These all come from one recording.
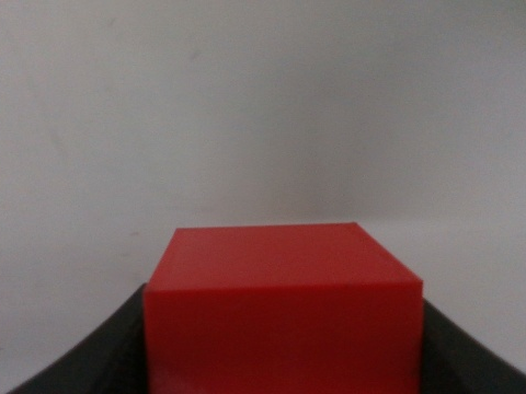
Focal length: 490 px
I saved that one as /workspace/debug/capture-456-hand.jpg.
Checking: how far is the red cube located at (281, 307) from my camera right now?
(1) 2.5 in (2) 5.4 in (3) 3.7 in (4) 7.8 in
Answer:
(3) 3.7 in
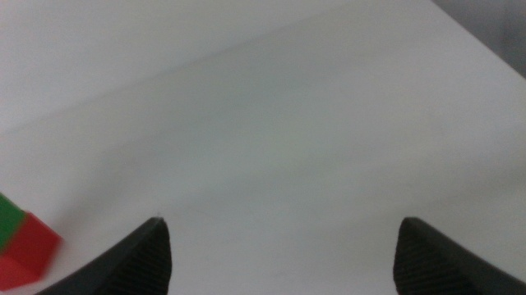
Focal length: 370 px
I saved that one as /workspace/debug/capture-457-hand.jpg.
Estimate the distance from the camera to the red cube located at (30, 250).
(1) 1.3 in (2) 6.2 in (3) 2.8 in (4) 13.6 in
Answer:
(4) 13.6 in
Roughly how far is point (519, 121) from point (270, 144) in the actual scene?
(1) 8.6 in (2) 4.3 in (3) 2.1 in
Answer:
(1) 8.6 in
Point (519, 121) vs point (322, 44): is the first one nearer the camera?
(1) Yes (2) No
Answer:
(1) Yes
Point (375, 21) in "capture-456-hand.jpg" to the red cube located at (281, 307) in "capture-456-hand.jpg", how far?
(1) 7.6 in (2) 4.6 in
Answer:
(2) 4.6 in
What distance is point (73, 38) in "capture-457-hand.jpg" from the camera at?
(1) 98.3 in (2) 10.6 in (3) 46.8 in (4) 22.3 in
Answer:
(4) 22.3 in
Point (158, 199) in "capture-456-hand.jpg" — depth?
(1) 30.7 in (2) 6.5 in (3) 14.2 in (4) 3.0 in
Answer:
(2) 6.5 in
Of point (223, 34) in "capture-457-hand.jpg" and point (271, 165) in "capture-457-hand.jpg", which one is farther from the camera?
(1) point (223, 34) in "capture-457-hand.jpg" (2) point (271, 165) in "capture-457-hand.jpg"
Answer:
(1) point (223, 34) in "capture-457-hand.jpg"
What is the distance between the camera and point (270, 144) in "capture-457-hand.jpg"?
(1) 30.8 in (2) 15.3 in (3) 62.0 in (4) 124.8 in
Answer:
(2) 15.3 in
